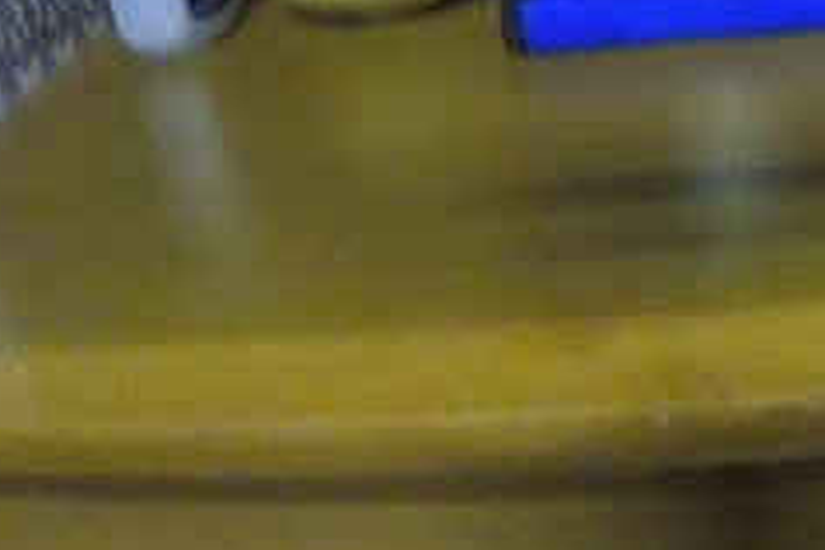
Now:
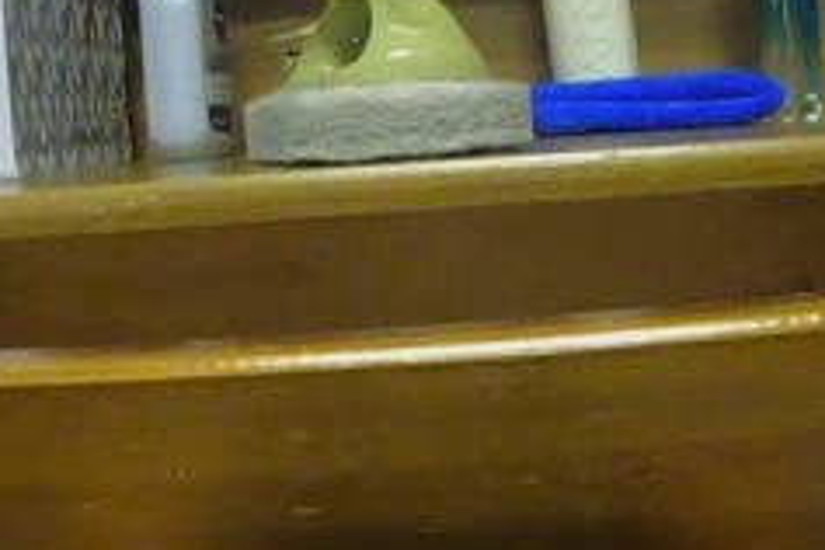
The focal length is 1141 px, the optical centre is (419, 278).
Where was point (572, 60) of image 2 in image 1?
out of view
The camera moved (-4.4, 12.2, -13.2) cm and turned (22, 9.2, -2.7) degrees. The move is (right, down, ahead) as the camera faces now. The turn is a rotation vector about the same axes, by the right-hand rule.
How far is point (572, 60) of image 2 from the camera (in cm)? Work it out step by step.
In image 1: out of view, so can't triangulate
Estimated depth ≈ 54.8 cm
